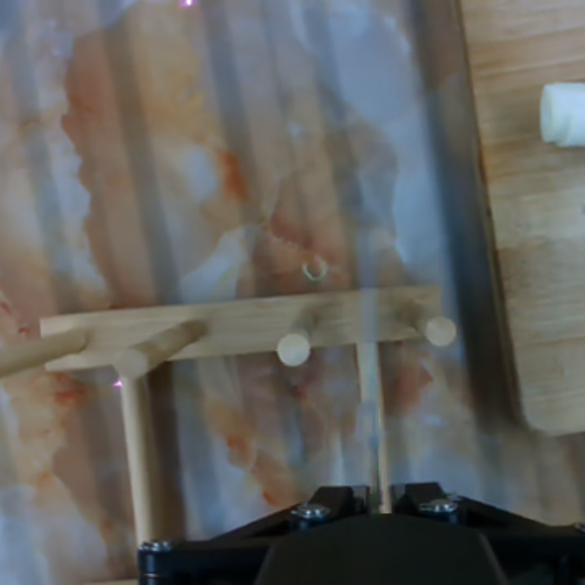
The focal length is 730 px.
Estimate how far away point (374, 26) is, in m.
0.302
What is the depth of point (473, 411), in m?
0.317
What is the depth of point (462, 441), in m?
0.317
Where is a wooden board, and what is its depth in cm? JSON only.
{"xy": [358, 316], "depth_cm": 29.9}
